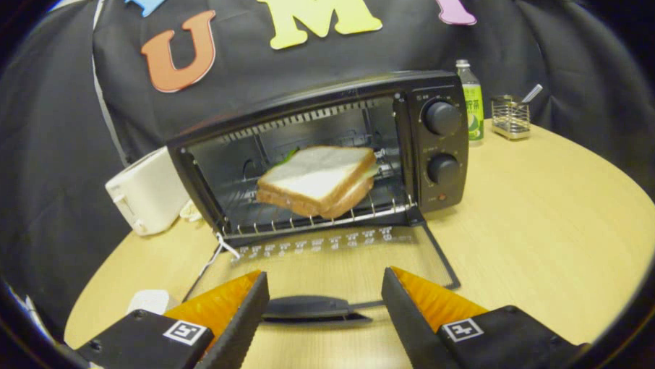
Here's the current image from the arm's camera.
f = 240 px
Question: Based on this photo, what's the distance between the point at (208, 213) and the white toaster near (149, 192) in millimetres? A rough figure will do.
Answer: I'd say 233 millimeters.

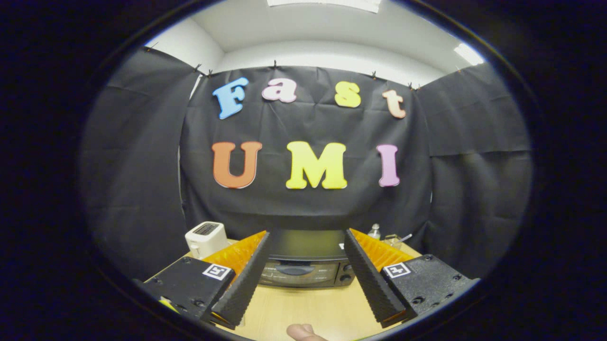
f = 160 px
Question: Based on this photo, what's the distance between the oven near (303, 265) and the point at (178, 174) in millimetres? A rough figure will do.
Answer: I'd say 938 millimeters.

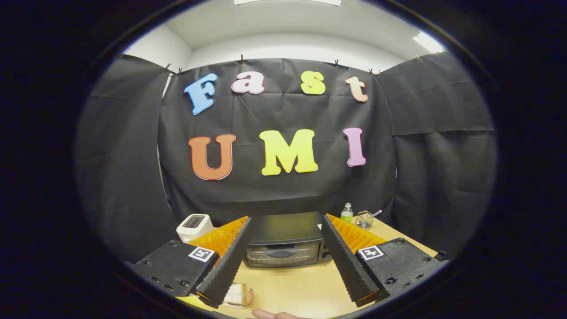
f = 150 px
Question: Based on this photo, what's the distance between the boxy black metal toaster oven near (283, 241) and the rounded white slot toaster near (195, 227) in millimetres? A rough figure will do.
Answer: I'd say 398 millimeters.

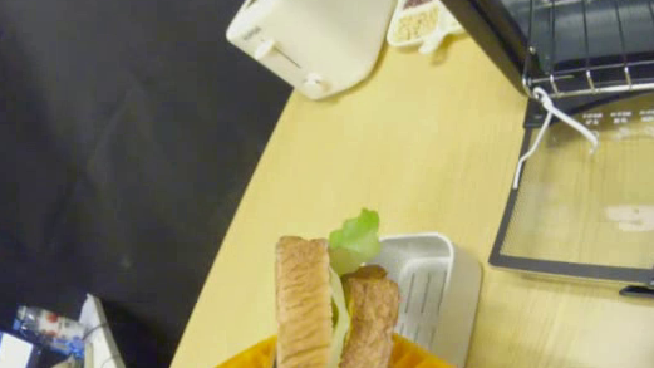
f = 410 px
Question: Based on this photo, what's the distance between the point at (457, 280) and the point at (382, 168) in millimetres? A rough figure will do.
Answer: I'd say 195 millimeters.

